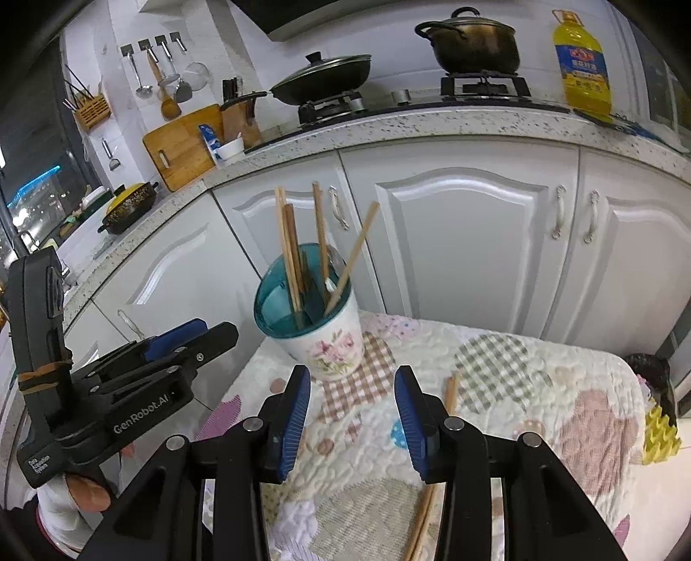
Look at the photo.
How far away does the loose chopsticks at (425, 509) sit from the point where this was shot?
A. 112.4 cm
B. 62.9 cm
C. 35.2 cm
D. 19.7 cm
D. 19.7 cm
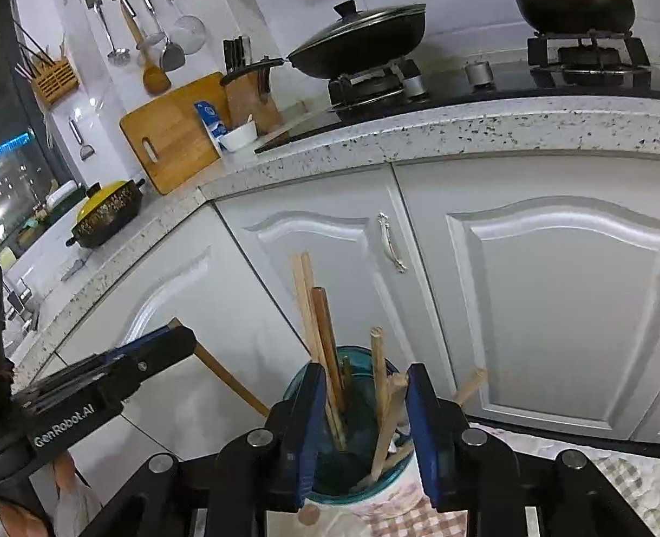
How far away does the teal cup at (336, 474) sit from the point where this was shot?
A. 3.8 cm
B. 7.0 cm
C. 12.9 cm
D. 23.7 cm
D. 23.7 cm
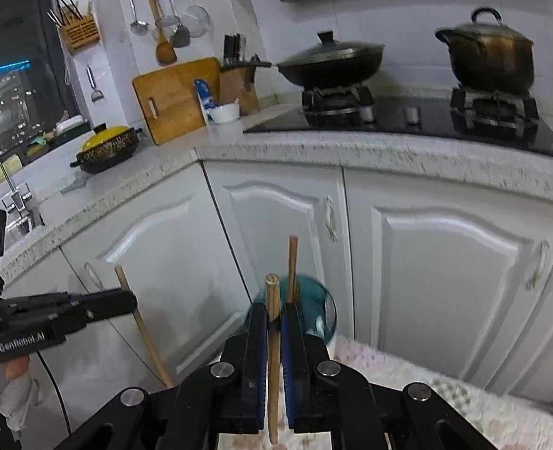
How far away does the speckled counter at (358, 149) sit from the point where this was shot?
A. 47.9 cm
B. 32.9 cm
A. 47.9 cm
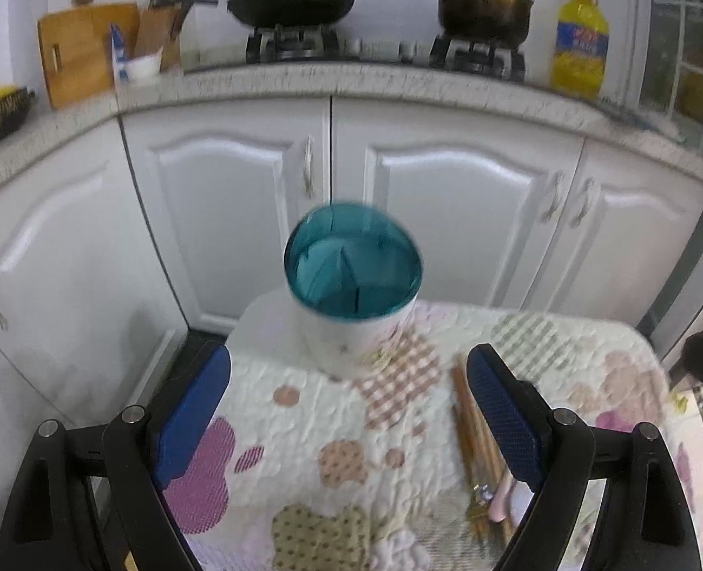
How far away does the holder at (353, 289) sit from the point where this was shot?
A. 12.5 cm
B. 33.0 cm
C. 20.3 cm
B. 33.0 cm
